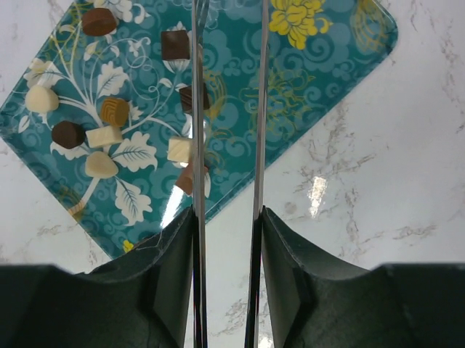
If the image is split into two equal columns numbered 0 and 1 from the left, which holds the tray seen at x=327, y=43, column 1 or column 0?
=> column 1
If you stood in front of the camera looking at it, would the tray seen at x=327, y=43 be on your right?
=> no
